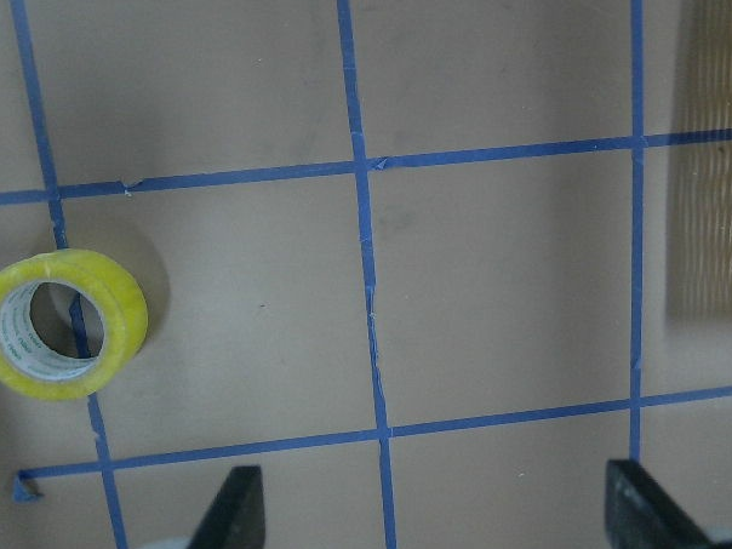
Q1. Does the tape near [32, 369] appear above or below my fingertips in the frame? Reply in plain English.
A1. The tape near [32, 369] appears above the fingertips in the frame.

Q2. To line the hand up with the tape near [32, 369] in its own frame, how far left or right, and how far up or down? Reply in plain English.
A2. It's 28.7 cm left and 4.7 cm down in the gripper's frame.

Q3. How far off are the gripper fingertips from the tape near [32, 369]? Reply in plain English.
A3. My estimate: 39.5 cm.

